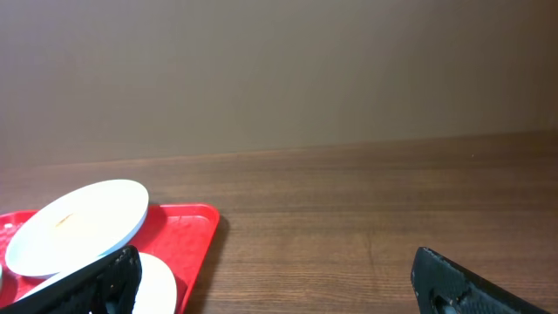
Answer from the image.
### How much do the fingers need to go left or right to get in line with the red tray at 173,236, in cm? Reply in plain English.
I'd say 14.5 cm to the left.

### How much reach is still needed along the approach axis to get level with the red tray, in cm? Reply in plain English.
Still 23.6 cm.

### Measured only along the gripper's pointing direction, how far away from the fingertips is the plate at 85,225, in cm? Reply in plain English.
About 27.0 cm along the axis.

### To center the gripper on the plate at 85,225, go left or right? Reply in plain English.
Left, judging by the image.

